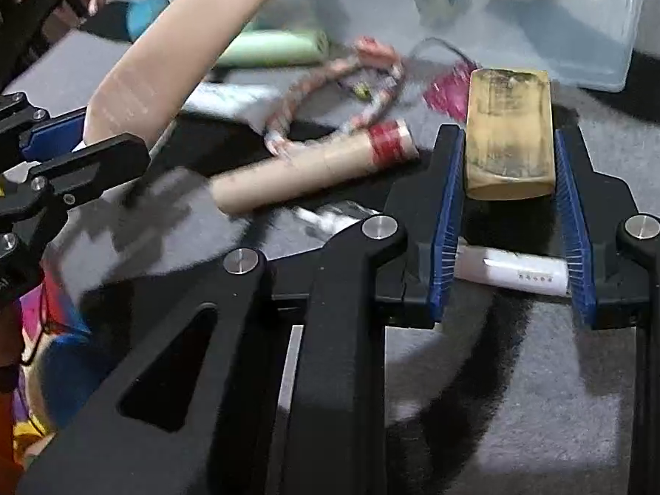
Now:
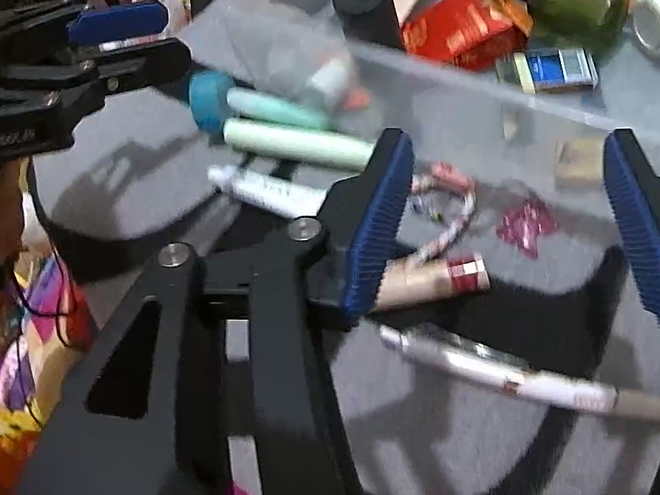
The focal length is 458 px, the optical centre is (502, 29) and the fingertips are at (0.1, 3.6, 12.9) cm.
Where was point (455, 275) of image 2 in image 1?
[377, 144]
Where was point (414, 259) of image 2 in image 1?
[336, 137]
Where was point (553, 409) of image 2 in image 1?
[499, 296]
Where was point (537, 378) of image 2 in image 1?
[476, 256]
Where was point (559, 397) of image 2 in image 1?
[503, 278]
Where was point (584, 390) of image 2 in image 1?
[532, 268]
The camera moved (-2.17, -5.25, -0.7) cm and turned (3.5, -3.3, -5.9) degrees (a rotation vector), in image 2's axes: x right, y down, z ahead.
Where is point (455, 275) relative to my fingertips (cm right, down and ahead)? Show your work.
In image 1: (377, 144)
Lens distortion: too large to triangulate
Depth ≈ 16.1 cm
Right of the camera ≈ -1.9 cm
Down from the camera ≈ 9.7 cm
From the fingertips = (right, down, depth) - fingertips = (-1.9, 9.7, 16.1) - (0.1, 3.6, 12.9) = (-2.0, 6.1, 3.2) cm
Between the fingers? no
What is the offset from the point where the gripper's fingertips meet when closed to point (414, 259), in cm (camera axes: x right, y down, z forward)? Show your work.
In image 1: (336, 137)
Lens distortion: too large to triangulate
Depth ≈ 17.2 cm
Right of the camera ≈ -3.7 cm
Down from the camera ≈ 9.7 cm
From the fingertips = (right, down, depth) - fingertips = (-3.7, 9.7, 17.2) - (0.1, 3.6, 12.9) = (-3.8, 6.1, 4.3) cm
Between the fingers? no
